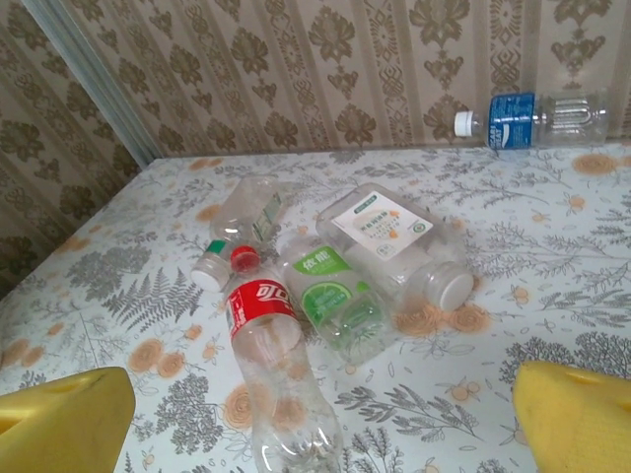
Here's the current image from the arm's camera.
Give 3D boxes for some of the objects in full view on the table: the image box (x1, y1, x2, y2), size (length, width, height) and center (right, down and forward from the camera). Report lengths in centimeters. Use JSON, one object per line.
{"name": "clear plastic bottle", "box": [280, 236, 395, 366], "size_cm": [17.8, 6.0, 5.7], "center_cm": [0.5, 4.3, 37.7]}
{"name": "clear plastic bottle", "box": [316, 183, 474, 314], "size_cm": [15.6, 8.6, 5.4], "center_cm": [7.6, 1.8, 37.2]}

